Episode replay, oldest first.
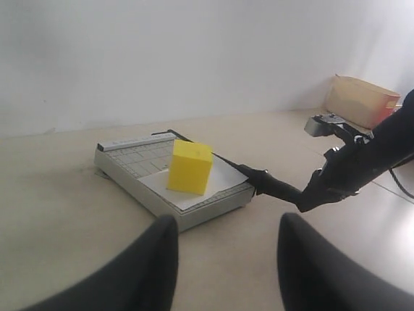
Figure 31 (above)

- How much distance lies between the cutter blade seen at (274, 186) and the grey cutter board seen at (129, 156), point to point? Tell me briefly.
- Roughly 25.1 cm in a straight line.
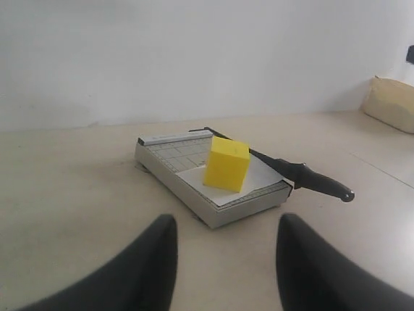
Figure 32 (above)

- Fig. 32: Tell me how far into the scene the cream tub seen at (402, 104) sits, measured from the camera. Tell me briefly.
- 129.5 cm, roughly.
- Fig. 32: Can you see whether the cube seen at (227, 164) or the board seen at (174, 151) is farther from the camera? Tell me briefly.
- The board, it's more distant.
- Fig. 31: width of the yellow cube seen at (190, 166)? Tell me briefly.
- About 6.0 cm.
